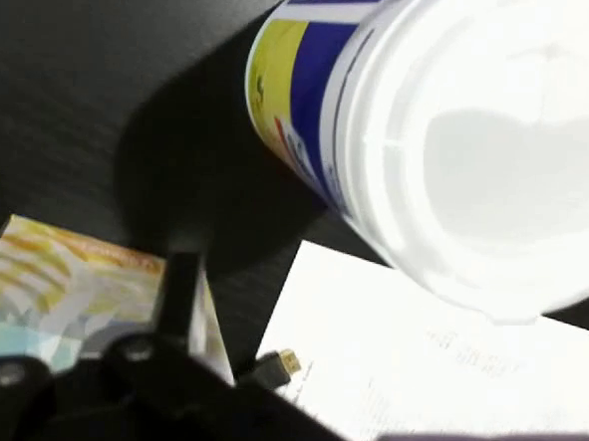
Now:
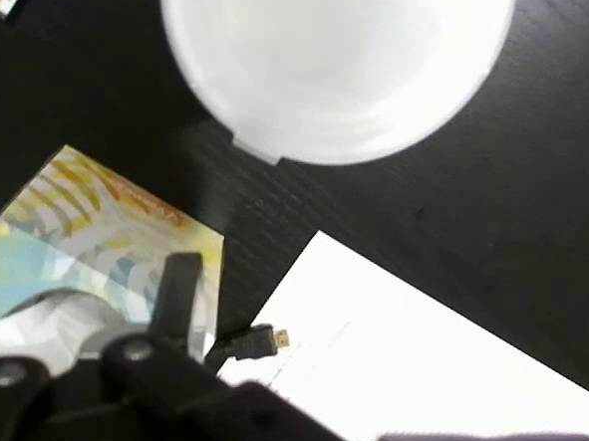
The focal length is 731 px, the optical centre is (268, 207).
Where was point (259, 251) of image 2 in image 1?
[247, 278]
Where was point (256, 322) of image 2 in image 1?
[261, 352]
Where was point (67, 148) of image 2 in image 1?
[15, 219]
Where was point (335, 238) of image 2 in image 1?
[321, 244]
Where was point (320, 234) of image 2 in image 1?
[305, 244]
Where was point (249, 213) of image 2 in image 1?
[226, 241]
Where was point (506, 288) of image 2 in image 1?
hidden
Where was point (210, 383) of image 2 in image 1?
on the gripper
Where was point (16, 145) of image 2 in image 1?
out of view
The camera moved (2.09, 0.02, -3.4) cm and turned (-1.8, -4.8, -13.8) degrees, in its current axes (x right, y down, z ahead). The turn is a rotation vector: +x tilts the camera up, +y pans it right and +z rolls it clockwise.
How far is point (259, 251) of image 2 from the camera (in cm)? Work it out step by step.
In image 1: (247, 278)
Lens distortion: small
With the camera's turn undone = (247, 278) rotated by (1.8, 4.8, 13.8) degrees = (294, 255)
Shift in x = 294 - 259 = 35 px
Pixels from centre = 294 - 268 = 26 px
Depth = (focal length * move right - pixels from centre * move ahead) / shift = (731 * 2.09 - 26 * (-3.4)) / 35 = (1527.79 - (-88.4)) / 35 = 1616.19 / 35 = 46.2 cm
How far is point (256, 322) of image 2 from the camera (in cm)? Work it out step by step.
In image 1: (261, 352)
Lens distortion: small
With the camera's turn undone = (261, 352) rotated by (1.8, 4.8, 13.8) degrees = (290, 330)
Shift in x = 290 - 256 = 34 px
Pixels from centre = 290 - 268 = 22 px
Depth = (focal length * move right - pixels from centre * move ahead) / shift = (731 * 2.09 - 22 * (-3.4)) / 34 = (1527.79 - (-74.8)) / 34 = 1602.59 / 34 = 47.1 cm
